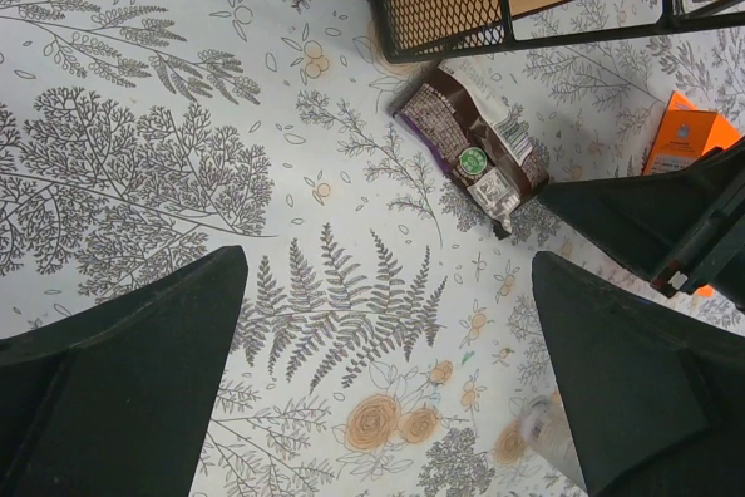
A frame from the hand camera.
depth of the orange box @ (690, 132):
38.7 cm
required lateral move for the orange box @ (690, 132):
Right
